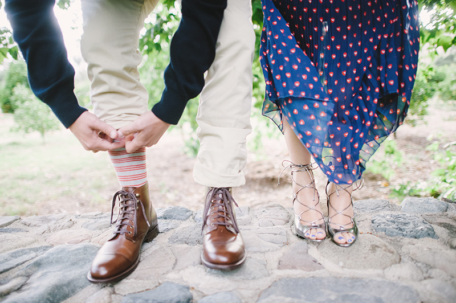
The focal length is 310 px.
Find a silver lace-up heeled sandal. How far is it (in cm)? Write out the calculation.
Pixel: (316, 200)
Edges: (297, 164), (313, 241)
Size in the image = √((313 − 297)² + (241 − 164)²) = 79 px
Actual size ≈ 22.9 cm
Distance from the camera = focal length × actual size ÷ size in the image = 310 × 22.9 ÷ 79 = 89.9 cm
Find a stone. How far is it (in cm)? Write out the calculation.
Pixel: (361, 253)
Edges: (318, 250), (399, 255)
Size in the image = √((399 − 318)² + (255 − 250)²) = 81 px
Actual size ≈ 20.7 cm
Distance from the camera = focal length × actual size ÷ size in the image = 310 × 20.7 ÷ 81 = 79.2 cm
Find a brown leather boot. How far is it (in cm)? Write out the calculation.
Pixel: (126, 236)
Edges: (104, 282), (147, 184)
Size in the image = √((147 − 104)² + (282 − 184)²) = 107 px
Actual size ≈ 27.6 cm
Distance from the camera = focal length × actual size ÷ size in the image = 310 × 27.6 ÷ 107 = 80.0 cm
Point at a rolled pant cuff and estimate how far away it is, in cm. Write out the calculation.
Pixel: (216, 177)
Edges: (193, 173), (245, 183)
Size in the image = √((245 − 193)² + (183 − 173)²) = 53 px
Actual size ≈ 13.6 cm
Distance from the camera = focal length × actual size ÷ size in the image = 310 × 13.6 ÷ 53 = 79.5 cm
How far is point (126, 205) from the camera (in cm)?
85.1
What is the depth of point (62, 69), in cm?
79.1
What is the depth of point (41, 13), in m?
0.767
